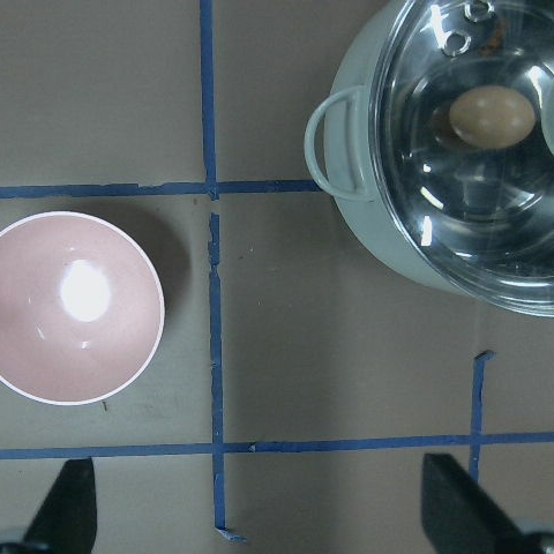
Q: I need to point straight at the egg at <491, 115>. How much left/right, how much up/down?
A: right 14.3 cm, then up 13.3 cm
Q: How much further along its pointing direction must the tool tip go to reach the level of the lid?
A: approximately 15.8 cm
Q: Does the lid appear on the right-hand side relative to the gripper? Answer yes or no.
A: yes
